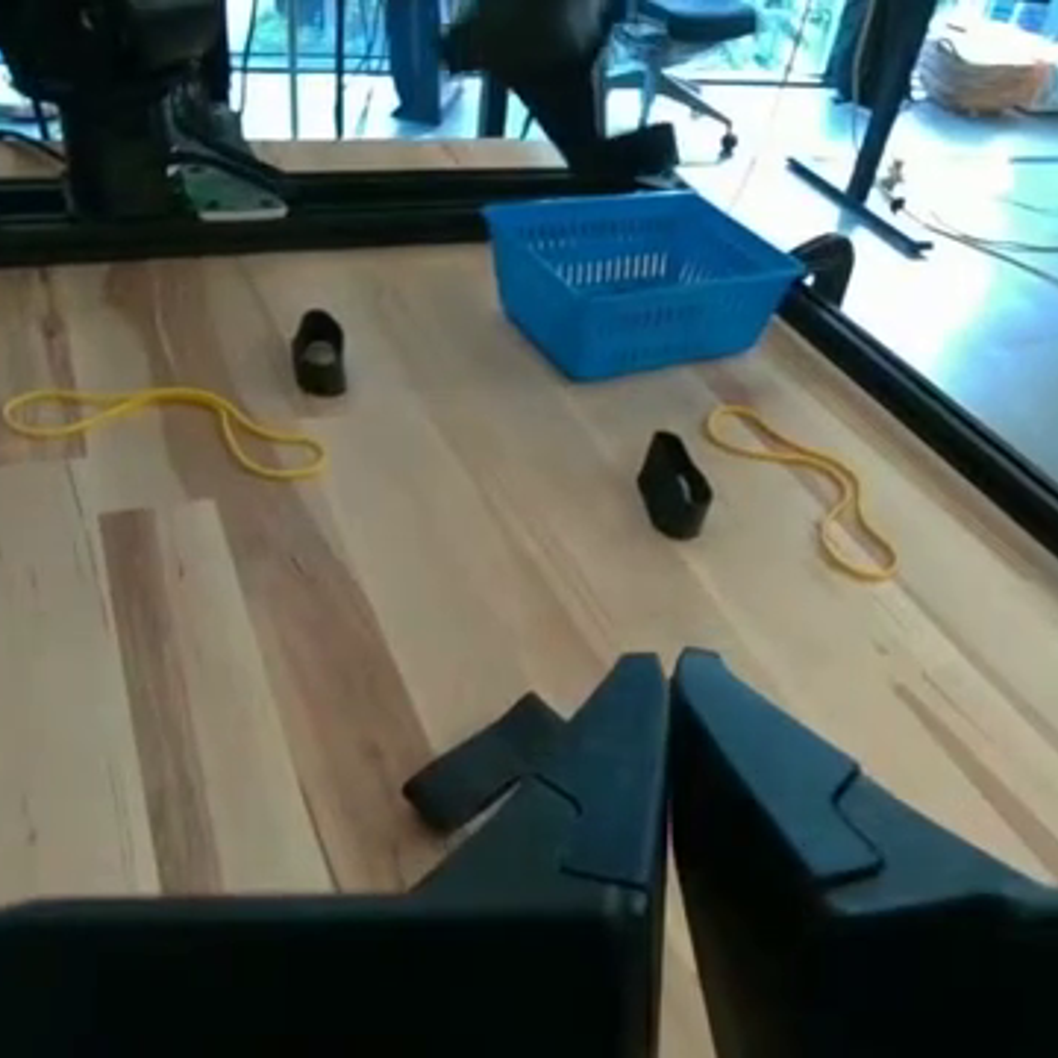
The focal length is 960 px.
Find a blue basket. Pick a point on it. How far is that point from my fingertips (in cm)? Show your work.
Where the fingertips would meet: at (678, 690), depth ≈ 10.9 cm
Blue basket: at (695, 295), depth ≈ 50.1 cm
Ahead = object depth − fingertip depth = 50.1 − 10.9 = 39.2 cm
Right of the fingertips ≈ 4.7 cm
Down from the fingertips ≈ -14.0 cm
Straight-line distance = √(ahead² + right² + down²) = √(39.2² + 4.7² + (-14.0)²) = 41.9 cm
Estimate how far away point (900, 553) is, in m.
0.442
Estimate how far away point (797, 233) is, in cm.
301.5
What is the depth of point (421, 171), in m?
0.661
